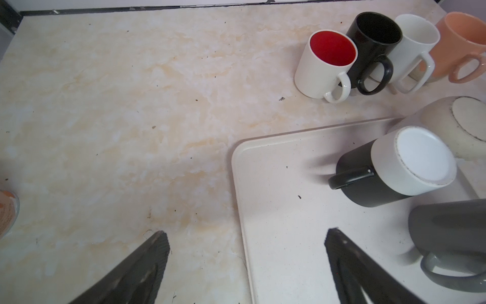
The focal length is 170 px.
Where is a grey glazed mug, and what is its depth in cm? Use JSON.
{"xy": [446, 226], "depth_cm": 21.5}
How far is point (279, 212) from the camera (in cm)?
25.3
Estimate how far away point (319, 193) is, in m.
0.268
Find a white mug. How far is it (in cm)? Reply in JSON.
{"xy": [421, 33], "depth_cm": 33.0}
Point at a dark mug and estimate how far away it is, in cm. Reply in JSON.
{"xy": [373, 32], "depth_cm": 32.2}
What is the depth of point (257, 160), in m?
0.282
